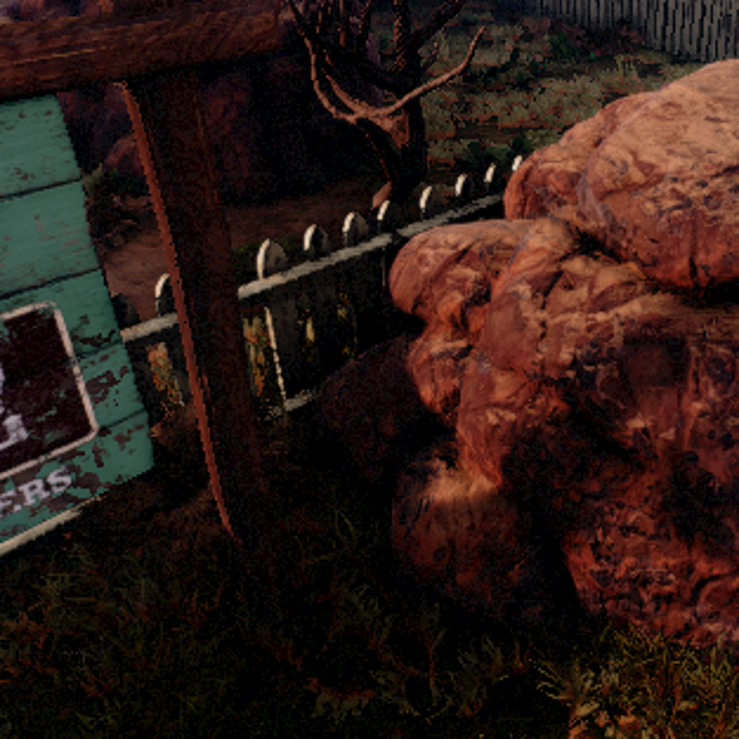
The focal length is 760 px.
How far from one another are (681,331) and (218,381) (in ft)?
5.03

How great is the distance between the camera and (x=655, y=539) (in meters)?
2.66

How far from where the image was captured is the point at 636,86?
9.32m

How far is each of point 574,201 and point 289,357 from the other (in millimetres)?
1673

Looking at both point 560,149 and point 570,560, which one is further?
point 560,149

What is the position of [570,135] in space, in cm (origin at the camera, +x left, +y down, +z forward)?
(-103, -121, 368)

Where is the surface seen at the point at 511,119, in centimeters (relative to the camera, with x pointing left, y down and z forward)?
(-164, -290, 829)

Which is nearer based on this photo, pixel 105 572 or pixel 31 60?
pixel 31 60

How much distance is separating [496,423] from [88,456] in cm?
139

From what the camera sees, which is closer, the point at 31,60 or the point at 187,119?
the point at 31,60

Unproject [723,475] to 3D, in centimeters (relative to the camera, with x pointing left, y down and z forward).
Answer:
(-118, 34, 246)

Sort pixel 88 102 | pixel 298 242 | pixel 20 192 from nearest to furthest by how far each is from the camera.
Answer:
1. pixel 20 192
2. pixel 298 242
3. pixel 88 102

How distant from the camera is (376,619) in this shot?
118 inches

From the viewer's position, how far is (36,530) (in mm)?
3555

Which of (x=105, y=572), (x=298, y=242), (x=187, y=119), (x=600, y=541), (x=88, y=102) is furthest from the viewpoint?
(x=88, y=102)

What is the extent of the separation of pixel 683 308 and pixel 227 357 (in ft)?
5.08

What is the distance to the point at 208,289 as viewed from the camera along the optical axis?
2.29 metres

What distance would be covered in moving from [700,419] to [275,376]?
2373 mm

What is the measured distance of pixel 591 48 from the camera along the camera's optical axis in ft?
36.3

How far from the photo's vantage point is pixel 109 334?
2.14 meters

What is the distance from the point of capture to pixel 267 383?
409 cm

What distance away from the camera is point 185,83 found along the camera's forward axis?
1.97 metres

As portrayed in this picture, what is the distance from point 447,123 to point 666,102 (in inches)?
228
